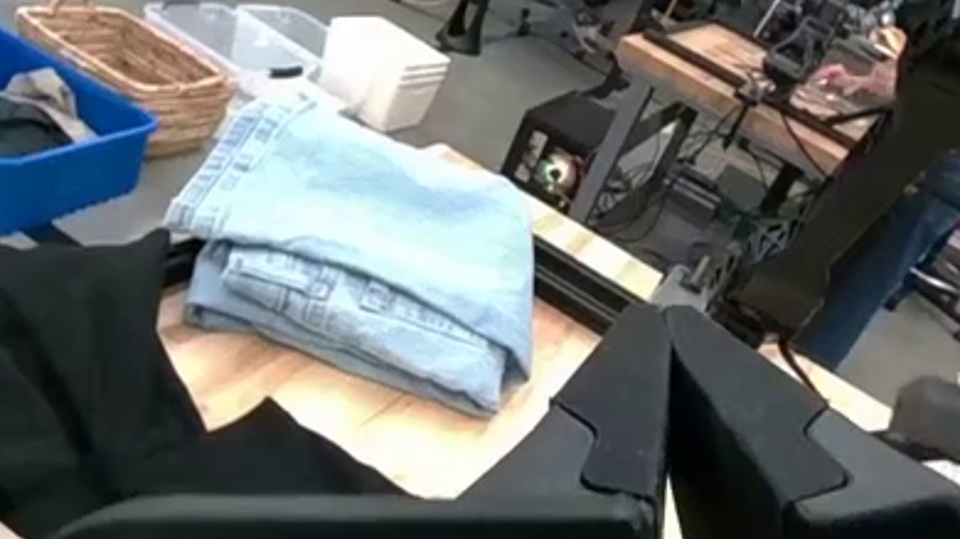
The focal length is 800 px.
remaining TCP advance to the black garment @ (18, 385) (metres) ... 0.250
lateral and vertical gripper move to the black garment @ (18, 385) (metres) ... left: 0.298; down: 0.166
